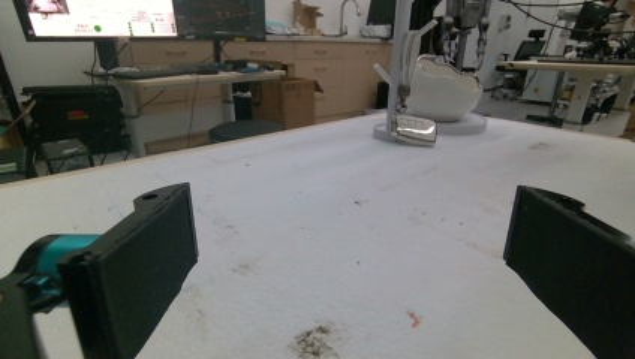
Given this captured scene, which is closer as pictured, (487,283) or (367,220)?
(487,283)

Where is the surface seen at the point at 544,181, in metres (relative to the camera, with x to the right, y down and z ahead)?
(0.248, 0.002, 0.353)

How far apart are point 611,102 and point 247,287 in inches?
128.39

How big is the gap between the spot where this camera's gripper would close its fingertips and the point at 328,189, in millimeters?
213

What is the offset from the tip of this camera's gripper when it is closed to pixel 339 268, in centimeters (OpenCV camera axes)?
(0.4, 5.0, 9.7)

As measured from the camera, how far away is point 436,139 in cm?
49.8

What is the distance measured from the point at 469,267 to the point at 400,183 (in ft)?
0.459

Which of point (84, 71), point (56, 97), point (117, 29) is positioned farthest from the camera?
point (84, 71)

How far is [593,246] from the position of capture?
0.215 feet

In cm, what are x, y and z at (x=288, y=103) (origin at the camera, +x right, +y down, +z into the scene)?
(-20.6, -53.0, 227.7)

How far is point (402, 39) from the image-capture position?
17.72 inches

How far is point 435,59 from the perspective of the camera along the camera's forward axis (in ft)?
1.880

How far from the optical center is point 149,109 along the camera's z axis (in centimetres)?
180.1

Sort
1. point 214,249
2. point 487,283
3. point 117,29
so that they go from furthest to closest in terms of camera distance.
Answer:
point 117,29
point 214,249
point 487,283

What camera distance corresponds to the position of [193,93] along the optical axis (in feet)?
6.320

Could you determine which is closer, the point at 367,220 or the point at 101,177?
the point at 367,220

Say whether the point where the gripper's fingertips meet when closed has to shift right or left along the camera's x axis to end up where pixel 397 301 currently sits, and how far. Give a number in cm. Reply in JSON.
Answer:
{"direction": "right", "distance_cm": 3.6}

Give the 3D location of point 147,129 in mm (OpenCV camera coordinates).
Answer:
(-960, -283, 1825)

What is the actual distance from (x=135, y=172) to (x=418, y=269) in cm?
31.3

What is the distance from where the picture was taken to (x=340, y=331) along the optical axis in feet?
0.541

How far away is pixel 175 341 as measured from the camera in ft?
0.516

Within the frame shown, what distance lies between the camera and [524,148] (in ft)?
1.529

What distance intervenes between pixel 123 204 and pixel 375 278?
232 millimetres

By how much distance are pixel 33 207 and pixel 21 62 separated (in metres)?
2.715

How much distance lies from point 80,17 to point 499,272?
1.677 meters

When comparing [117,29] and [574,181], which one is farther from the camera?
[117,29]

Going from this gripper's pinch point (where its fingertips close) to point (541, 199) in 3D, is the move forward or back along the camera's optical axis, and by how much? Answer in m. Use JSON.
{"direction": "back", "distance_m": 0.033}
